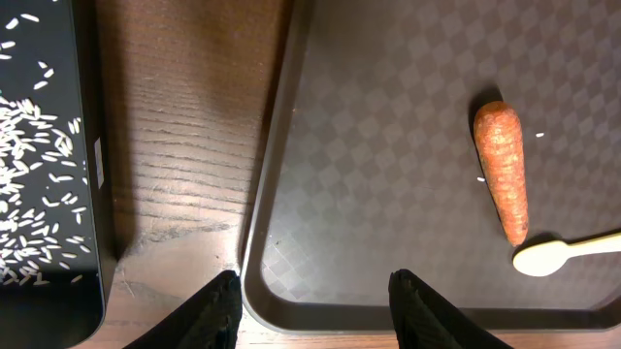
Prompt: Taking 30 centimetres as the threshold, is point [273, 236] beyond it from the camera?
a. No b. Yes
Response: a

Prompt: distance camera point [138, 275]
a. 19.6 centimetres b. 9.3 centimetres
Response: a

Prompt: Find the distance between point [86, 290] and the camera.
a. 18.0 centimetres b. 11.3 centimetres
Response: a

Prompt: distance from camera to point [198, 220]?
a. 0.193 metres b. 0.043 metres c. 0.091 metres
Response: a

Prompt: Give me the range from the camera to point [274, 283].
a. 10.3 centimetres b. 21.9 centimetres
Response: b

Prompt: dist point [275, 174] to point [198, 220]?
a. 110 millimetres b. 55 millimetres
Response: b

